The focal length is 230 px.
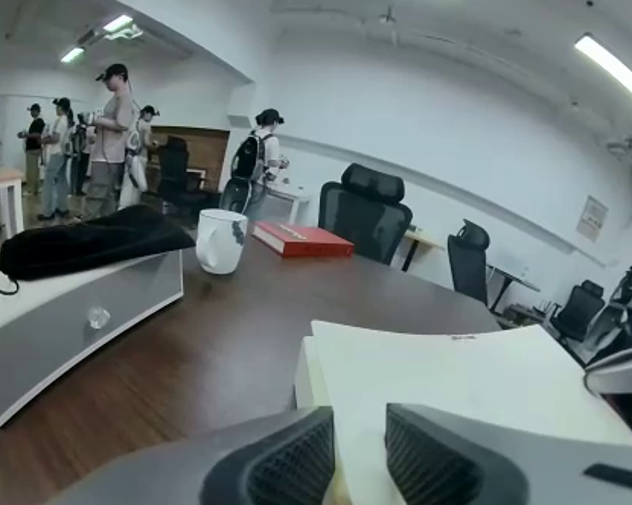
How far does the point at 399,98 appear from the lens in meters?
2.607

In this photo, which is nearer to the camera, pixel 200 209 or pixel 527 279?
pixel 527 279

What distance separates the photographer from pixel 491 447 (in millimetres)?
36

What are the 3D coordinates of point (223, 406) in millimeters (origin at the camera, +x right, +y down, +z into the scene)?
(-81, 122, 160)

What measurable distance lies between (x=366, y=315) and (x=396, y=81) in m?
3.357

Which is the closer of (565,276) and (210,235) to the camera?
(210,235)

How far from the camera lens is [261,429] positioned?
0.239 ft

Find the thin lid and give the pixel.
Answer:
(480, 373)

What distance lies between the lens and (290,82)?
10.058ft

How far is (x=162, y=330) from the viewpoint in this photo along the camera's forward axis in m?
0.225

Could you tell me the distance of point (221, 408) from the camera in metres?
0.158

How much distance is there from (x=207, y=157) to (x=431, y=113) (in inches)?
136.25

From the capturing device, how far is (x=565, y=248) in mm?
2049

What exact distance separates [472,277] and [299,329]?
1.385 m

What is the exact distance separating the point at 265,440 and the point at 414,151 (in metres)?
3.188

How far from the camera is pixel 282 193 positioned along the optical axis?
300.1cm

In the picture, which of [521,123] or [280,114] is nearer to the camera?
[521,123]

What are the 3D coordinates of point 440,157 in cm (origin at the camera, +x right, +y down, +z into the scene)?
(150.2, -125.2, 255.8)
